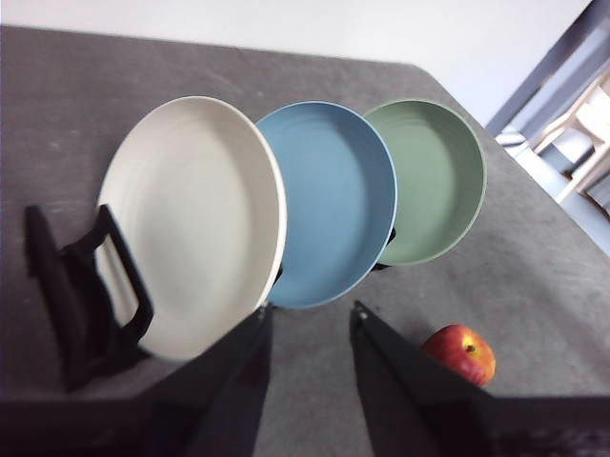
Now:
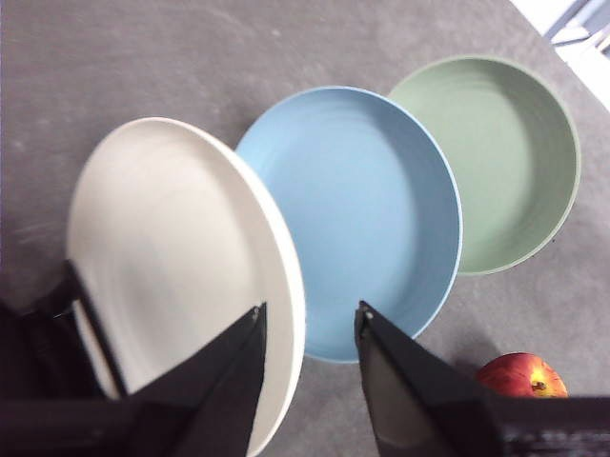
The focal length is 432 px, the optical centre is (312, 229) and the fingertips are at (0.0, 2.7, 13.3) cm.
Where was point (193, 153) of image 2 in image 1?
[213, 129]
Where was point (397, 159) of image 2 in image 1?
[355, 158]
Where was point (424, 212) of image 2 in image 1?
[371, 195]
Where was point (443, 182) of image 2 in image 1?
[387, 174]
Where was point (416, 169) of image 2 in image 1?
[367, 164]
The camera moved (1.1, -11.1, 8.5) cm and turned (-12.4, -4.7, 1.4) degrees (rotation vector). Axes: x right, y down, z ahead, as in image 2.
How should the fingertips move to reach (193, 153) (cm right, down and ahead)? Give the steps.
Match in image 1: (213, 129)
Lens distortion: small
Without the rotation = (213, 129) rotated by (12.4, 4.7, -1.4) degrees = (240, 28)
Disparity in y = 28 − 153 = -125 px
Pixels from centre = 28 − 229 = -201 px
Depth = (focal length × move down − pixels from centre × move ahead) ÷ disparity = (432 × (-11.1) − (-201) × 8.5) ÷ (-125) = (-4795.2 − (-1708.5)) ÷ (-125) = -3086.7 ÷ (-125) = 24.7 cm
Right of the camera = (x − centre x) × depth ÷ focal length = (193 − 312) × 24.7 ÷ 432 = -6.8 cm
Down from the camera = (y − centre y) × depth ÷ focal length = (153 − 229) × 24.7 ÷ 432 = -4.3 cm
Offset = (right, down, depth) − fingertips = (-6.8, -4.3, 24.7) − (0.0, 2.7, 13.3) = (-6.8, -7.0, 11.4) cm
Would closing now pinch that exact spot? no
